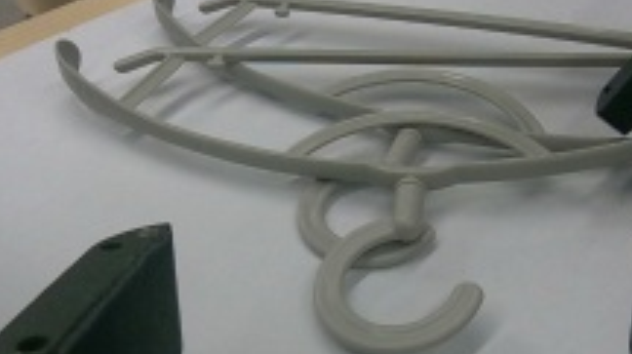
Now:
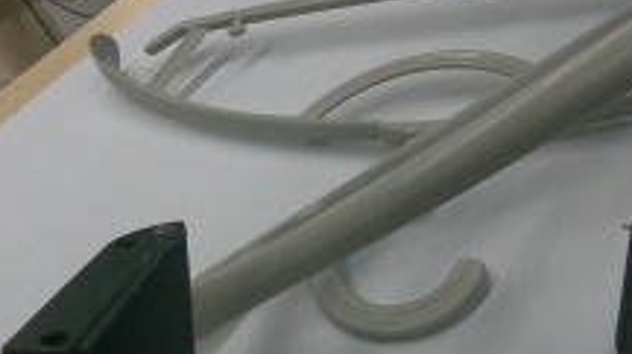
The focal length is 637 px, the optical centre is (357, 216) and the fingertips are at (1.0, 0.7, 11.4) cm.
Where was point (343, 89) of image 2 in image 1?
[360, 79]
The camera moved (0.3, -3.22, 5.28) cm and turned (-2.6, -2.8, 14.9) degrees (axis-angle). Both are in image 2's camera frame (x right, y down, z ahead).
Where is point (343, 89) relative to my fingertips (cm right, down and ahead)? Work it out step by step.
Match in image 1: (360, 79)
Lens distortion: small
Corrected for the turn = (360, 79) rotated by (2.6, 2.8, -14.9) degrees = (352, 49)
Shift in y = 49 − 89 = -40 px
Pixels from centre = 49 − 216 = -167 px
Depth = (focal length × move down − pixels from centre × move ahead) / shift = (637 × (-3.22) − (-167) × 5.28) / (-40) = (-2051.14 − (-881.76)) / (-40) = -1169.38 / (-40) = 29.2 cm
Right of the camera = (x − centre x) × depth / focal length = (343 − 357) × 29.2 / 637 = -0.6 cm
Down from the camera = (y − centre y) × depth / focal length = (89 − 216) × 29.2 / 637 = -5.8 cm
From the fingertips = (right, down, depth) − fingertips = (-0.6, -5.8, 29.2) − (1.0, 0.7, 11.4) = (-1.6, -6.5, 17.8) cm
Between the fingers? no
